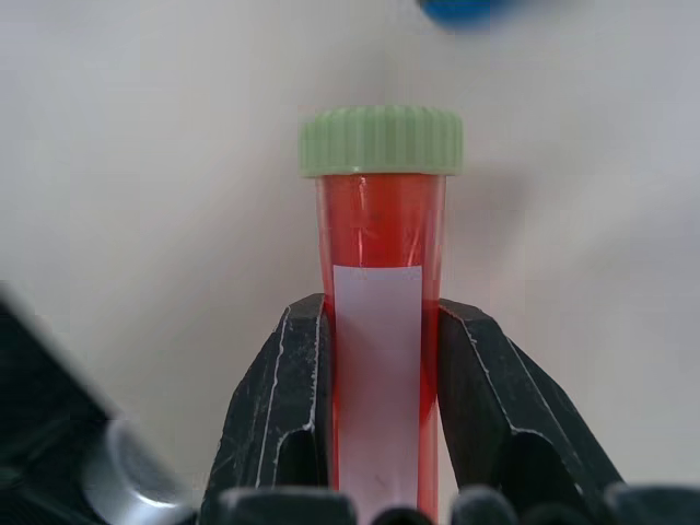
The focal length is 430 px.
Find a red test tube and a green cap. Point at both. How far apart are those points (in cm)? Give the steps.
Red test tube: at (380, 161), depth ≈ 7.6 cm
Green cap: at (363, 139), depth ≈ 7.5 cm
Offset across the image ≈ 0.5 cm
Depth offset = 7.6 − 7.5 = 0.1 cm
Total distance = √(offset across the image² + depth offset²) = √(0.5² + 0.1²) = 0.5 cm
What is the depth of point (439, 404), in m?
0.092
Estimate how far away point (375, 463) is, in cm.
8.9
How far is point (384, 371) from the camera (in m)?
0.086
